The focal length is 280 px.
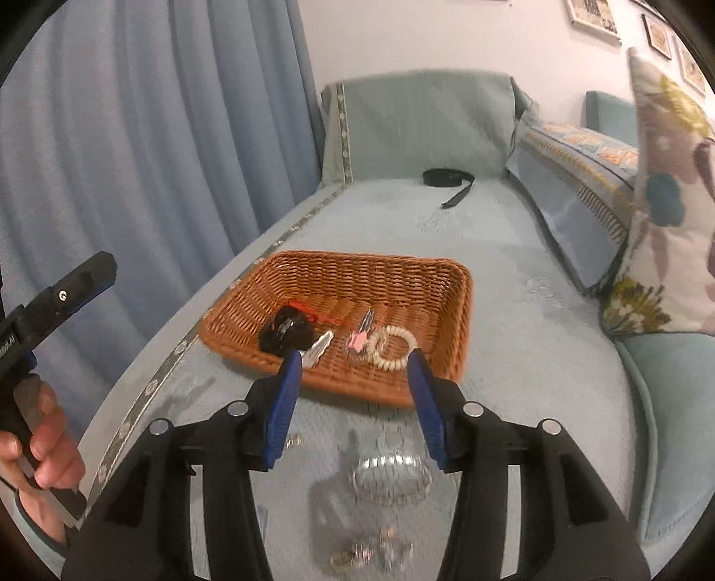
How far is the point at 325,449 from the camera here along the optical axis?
221mm

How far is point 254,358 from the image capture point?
0.246 meters

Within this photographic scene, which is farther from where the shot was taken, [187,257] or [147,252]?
[187,257]

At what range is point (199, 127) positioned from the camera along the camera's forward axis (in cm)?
55.0

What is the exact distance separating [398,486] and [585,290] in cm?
39.9

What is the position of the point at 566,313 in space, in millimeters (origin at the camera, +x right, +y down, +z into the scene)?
(299, 32, 308)

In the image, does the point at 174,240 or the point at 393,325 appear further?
the point at 174,240

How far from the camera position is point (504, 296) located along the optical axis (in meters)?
0.349

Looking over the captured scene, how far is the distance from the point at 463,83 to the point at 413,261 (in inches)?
35.98

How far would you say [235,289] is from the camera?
0.346 meters

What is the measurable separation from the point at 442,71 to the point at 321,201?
0.708 m

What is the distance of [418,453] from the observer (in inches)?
8.06

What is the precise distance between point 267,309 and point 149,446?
13.35 inches

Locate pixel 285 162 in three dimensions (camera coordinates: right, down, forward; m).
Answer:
(-0.264, -0.475, 0.920)

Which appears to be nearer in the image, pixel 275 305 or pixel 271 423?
pixel 271 423

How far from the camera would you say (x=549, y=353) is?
261mm

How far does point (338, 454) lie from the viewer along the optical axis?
0.710 feet
